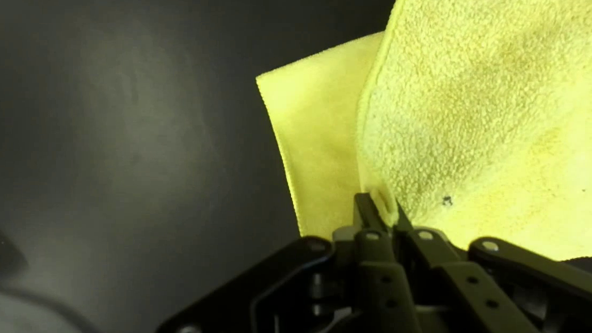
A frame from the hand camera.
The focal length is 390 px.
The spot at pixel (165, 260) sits 33.1 cm from the camera.
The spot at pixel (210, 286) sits 33.2 cm from the camera.
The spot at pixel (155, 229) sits 32.1 cm from the camera.
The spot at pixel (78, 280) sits 36.0 cm from the camera.
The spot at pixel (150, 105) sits 28.0 cm from the camera.
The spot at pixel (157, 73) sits 27.1 cm from the camera.
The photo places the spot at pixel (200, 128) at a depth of 28.0 cm.
